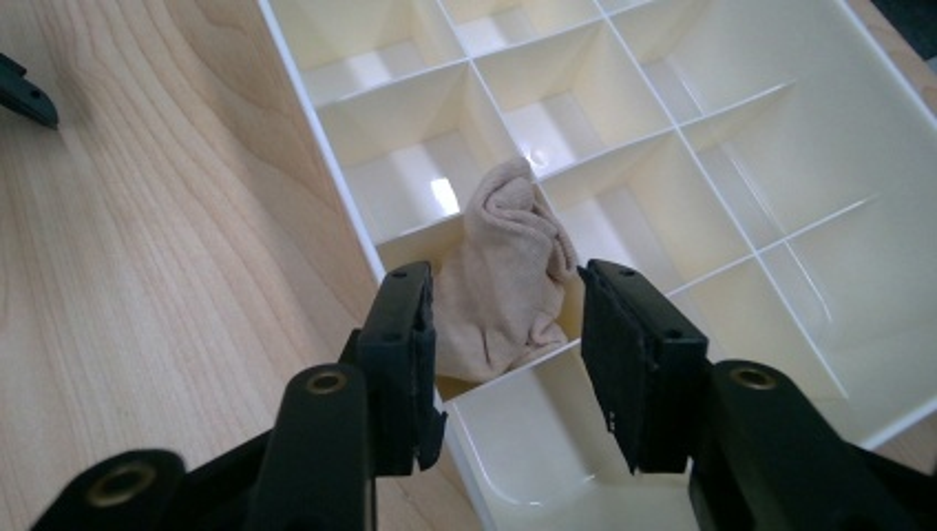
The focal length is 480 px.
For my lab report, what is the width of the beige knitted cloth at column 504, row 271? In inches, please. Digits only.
1.7
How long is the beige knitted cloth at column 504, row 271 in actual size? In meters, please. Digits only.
0.075
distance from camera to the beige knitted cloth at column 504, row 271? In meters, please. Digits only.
0.155
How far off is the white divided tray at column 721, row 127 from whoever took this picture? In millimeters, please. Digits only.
215
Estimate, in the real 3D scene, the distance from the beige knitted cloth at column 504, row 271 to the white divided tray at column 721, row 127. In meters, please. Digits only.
0.135
